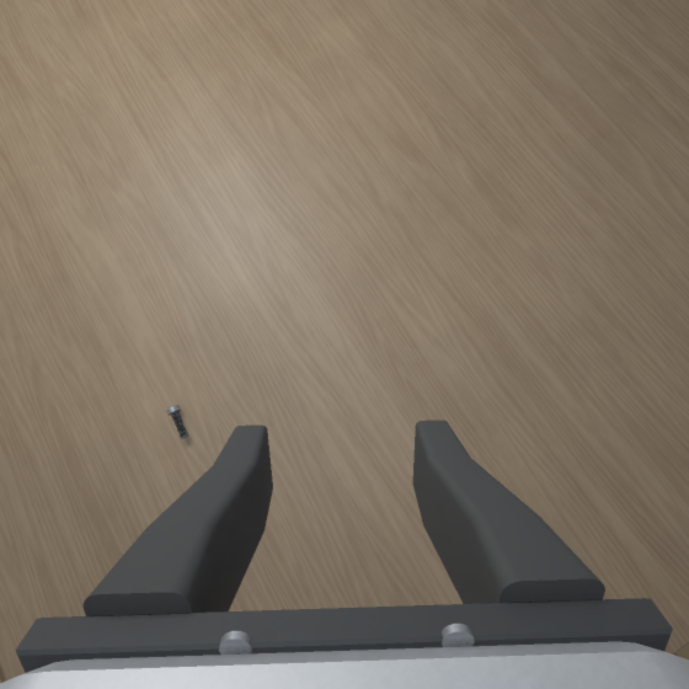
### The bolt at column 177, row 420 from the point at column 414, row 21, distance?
About 405 mm.

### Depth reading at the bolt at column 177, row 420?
About 307 mm.

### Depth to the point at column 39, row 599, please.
Around 289 mm.

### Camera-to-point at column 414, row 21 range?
About 395 mm from the camera.

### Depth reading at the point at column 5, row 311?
The camera is 342 mm from the point at column 5, row 311.

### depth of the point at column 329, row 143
That's 367 mm.

